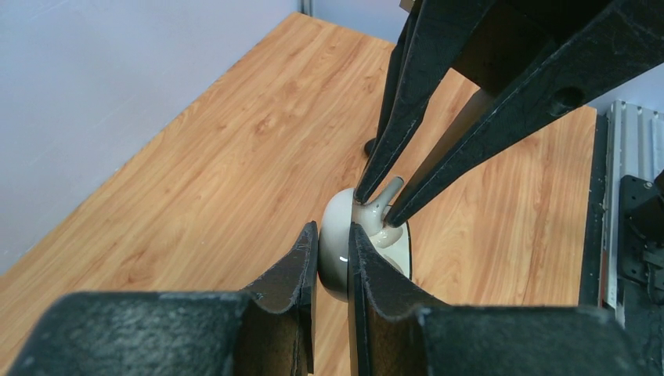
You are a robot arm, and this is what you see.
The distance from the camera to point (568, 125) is 64.5 cm.
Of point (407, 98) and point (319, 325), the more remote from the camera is point (319, 325).
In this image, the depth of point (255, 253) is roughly 47.7 cm.
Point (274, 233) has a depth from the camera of 49.6 cm.
